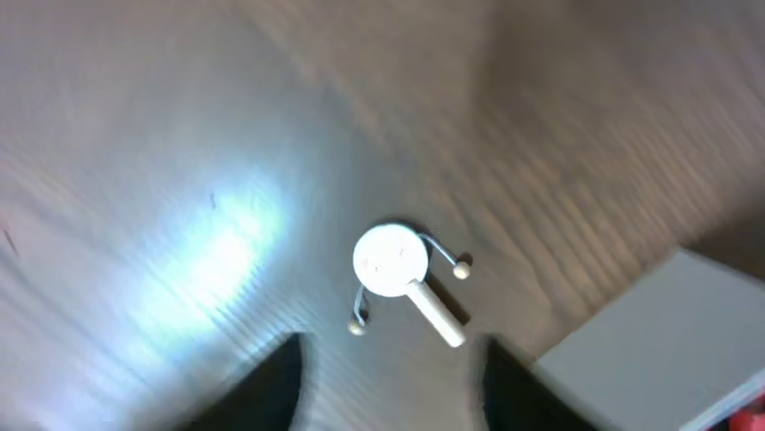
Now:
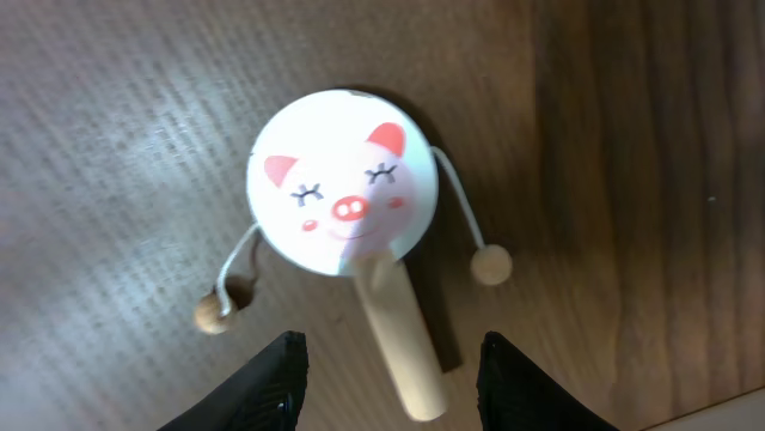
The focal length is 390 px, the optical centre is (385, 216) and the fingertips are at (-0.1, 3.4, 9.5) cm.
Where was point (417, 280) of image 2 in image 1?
[434, 287]
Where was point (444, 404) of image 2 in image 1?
[463, 338]
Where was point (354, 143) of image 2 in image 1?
[388, 245]
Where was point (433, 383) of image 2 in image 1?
[456, 330]
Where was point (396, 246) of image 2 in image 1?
[418, 277]
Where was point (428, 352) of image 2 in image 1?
[450, 317]
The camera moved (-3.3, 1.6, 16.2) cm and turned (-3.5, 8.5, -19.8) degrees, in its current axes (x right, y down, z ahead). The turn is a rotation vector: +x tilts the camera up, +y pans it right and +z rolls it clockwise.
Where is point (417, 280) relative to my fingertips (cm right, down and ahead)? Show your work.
Same point in image 1: (434, 287)
Lens distortion: small
Corrected for the turn = (434, 287) rotated by (3.5, -8.5, 19.8) degrees = (354, 265)
Shift in x = 354 − 417 = -63 px
Pixels from centre = 354 − 385 = -31 px
Depth = (focal length × move right − pixels from centre × move ahead) ÷ shift = (390 × (-3.3) − (-31) × 16.2) ÷ (-63) = (-1287 − (-502.2)) ÷ (-63) = -784.8 ÷ (-63) = 12.5 cm
Right of the camera = (x − centre x) × depth ÷ focal length = (417 − 385) × 12.5 ÷ 390 = 1.0 cm
Down from the camera = (y − centre y) × depth ÷ focal length = (280 − 216) × 12.5 ÷ 390 = 2.1 cm
Offset = (right, down, depth) − fingertips = (1.0, 2.1, 12.5) − (-0.1, 3.4, 9.5) = (1.1, -1.3, 3.0) cm
Between the fingers? no
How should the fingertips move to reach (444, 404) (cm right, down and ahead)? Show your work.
Same point in image 1: (463, 338)
Lens distortion: small
Corrected for the turn = (463, 338) rotated by (3.5, -8.5, 19.8) degrees = (364, 320)
Shift in y = 320 − 404 = -84 px
Pixels from centre = 320 − 216 = 104 px
Depth = (focal length × move down − pixels from centre × move ahead) ÷ shift = (390 × 1.6 − 104 × 16.2) ÷ (-84) = (624 − 1684.8) ÷ (-84) = -1060.8 ÷ (-84) = 12.6 cm
Right of the camera = (x − centre x) × depth ÷ focal length = (444 − 385) × 12.6 ÷ 390 = 1.9 cm
Down from the camera = (y − centre y) × depth ÷ focal length = (404 − 216) × 12.6 ÷ 390 = 6.1 cm
Offset = (right, down, depth) − fingertips = (1.9, 6.1, 12.6) − (-0.1, 3.4, 9.5) = (2.0, 2.7, 3.1) cm
Between the fingers? no
